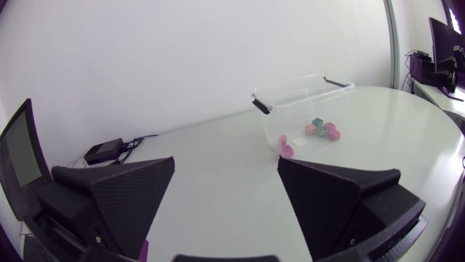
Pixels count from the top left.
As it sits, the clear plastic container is 0.180 metres tall.
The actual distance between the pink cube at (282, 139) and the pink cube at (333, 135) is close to 0.198 metres.
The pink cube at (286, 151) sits 0.425 metres from the camera.
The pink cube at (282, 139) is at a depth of 0.390 metres.
